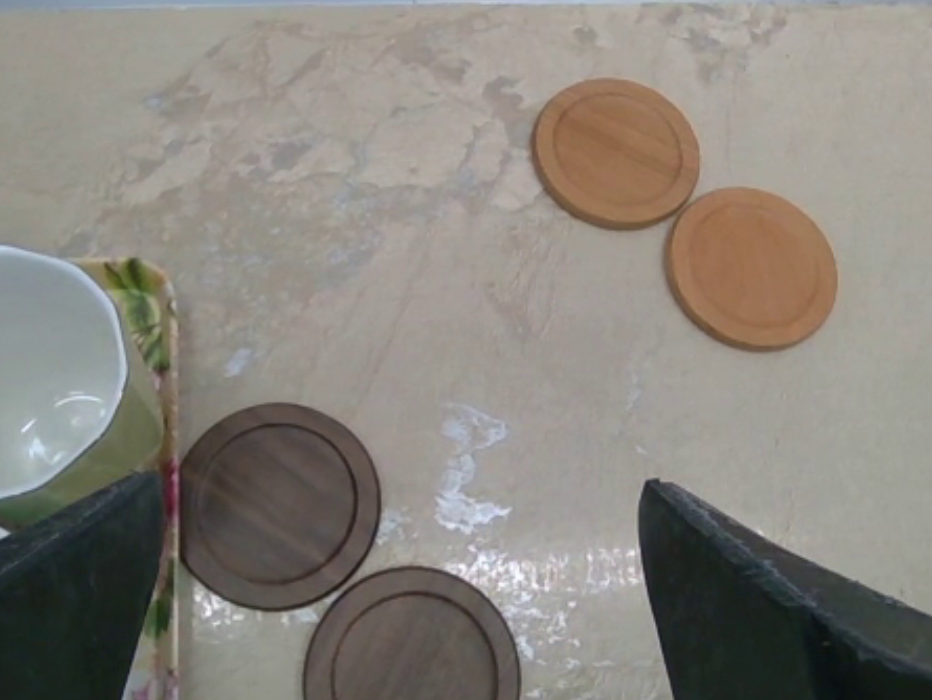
Q: To line up the gripper with the pale green cup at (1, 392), which way, left or right, should the gripper be moved in the camera's view?
A: Left.
Q: If the gripper slid straight sideways into the pale green cup, which side of the pale green cup, as the camera sees it, would not take the hit, right or left?
A: Left.
Q: Where would you grab the tan coaster at (750, 267), its right or left side, to pull it out toward the nearest side edge of the image?
A: Right.
